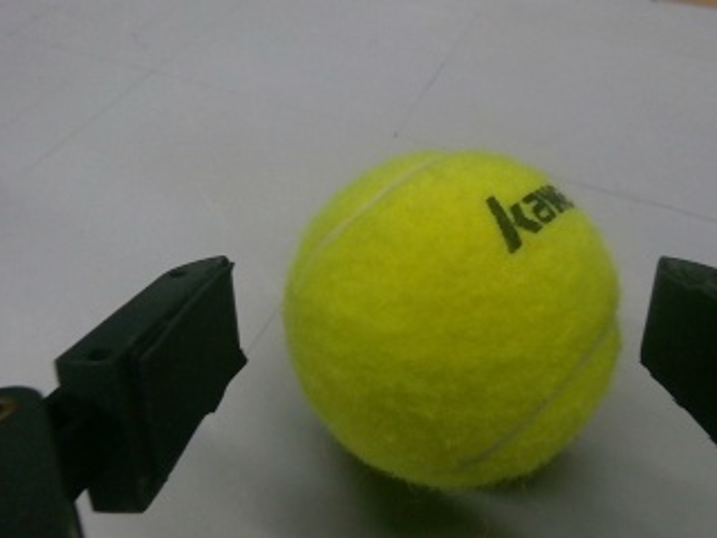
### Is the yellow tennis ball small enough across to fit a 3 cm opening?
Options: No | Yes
No

